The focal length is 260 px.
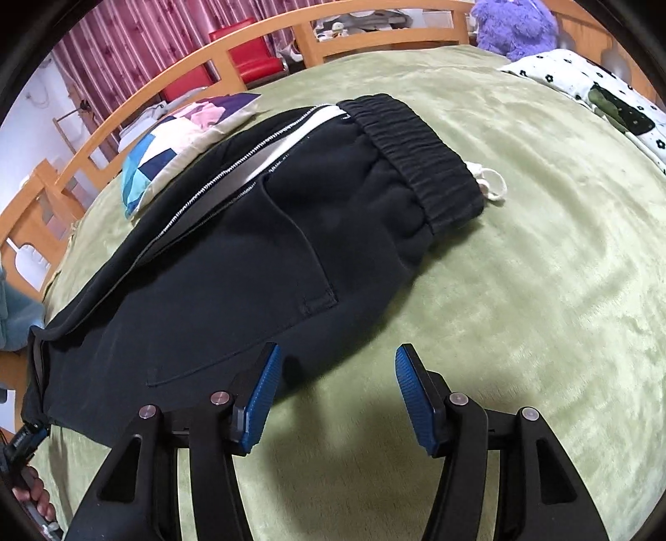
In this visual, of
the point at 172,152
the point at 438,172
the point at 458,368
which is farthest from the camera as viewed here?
the point at 172,152

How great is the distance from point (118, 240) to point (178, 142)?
0.217 meters

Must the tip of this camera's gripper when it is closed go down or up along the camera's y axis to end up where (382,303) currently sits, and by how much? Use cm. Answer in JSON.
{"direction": "up", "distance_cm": 2.5}

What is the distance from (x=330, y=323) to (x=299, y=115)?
0.572 feet

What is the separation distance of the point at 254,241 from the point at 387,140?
121 mm

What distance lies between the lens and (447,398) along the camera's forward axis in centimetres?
7.3

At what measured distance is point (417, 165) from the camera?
156 millimetres

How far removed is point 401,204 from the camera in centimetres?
14.9

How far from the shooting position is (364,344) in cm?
14.8

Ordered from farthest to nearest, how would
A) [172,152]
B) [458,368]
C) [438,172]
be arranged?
[172,152], [438,172], [458,368]

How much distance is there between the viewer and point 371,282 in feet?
0.477

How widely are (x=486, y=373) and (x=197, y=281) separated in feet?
0.686

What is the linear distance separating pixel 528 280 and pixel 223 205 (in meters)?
0.231

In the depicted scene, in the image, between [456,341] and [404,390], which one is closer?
[404,390]

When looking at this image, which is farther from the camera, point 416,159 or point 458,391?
point 416,159

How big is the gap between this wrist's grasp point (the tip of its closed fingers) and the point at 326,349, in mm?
11

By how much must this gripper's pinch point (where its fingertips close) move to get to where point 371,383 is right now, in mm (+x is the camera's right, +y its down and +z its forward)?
(17, 19, 5)

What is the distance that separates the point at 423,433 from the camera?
0.230 ft

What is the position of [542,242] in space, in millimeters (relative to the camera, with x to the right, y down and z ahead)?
(154, -31, 146)

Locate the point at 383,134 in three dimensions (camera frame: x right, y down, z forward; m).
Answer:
(0.034, -0.110, 0.165)

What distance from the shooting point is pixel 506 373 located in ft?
0.374

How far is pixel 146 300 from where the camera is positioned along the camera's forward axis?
0.193 metres

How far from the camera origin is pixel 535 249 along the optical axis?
146 millimetres

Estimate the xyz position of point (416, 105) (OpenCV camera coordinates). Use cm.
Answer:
(12.1, -27.3, 31.1)

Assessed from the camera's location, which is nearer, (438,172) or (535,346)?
(535,346)

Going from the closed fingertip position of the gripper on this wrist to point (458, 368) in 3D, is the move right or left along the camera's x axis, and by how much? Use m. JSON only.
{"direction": "right", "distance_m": 0.065}

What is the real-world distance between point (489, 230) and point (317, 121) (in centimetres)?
16.0
